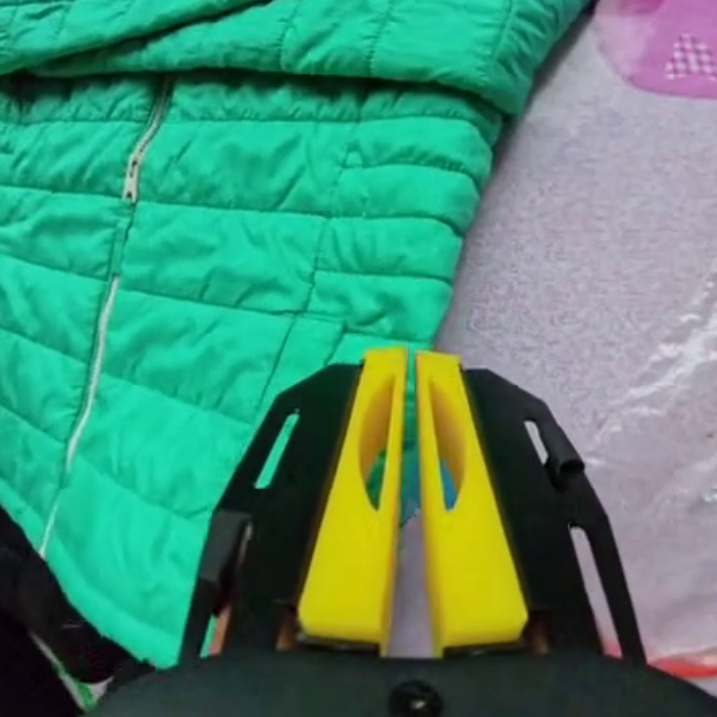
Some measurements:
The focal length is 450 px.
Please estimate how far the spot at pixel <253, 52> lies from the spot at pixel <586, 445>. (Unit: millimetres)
257 mm

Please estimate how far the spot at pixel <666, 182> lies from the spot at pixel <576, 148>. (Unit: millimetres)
50 mm

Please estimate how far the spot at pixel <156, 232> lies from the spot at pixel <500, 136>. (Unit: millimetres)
191 mm

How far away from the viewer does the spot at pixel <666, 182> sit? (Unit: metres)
0.184 m

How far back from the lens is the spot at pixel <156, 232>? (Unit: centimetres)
23.3 cm

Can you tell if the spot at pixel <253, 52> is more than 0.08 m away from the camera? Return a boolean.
true

